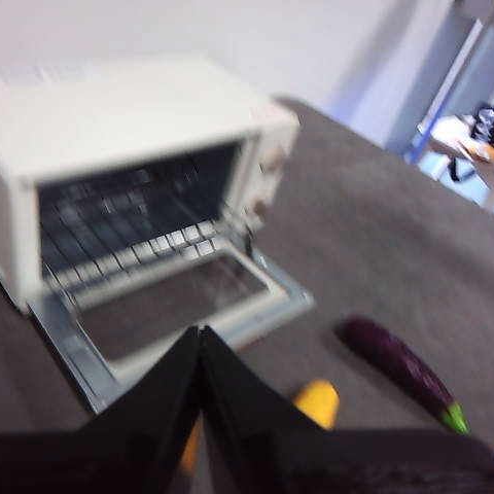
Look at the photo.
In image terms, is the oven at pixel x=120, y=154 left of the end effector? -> Yes
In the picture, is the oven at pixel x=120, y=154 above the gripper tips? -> Yes.
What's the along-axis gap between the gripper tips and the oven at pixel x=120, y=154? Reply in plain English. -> Depth-wise, along the approach, the oven at pixel x=120, y=154 lies in front of the fingers by 335 millimetres.
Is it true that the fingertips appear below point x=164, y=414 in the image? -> No.
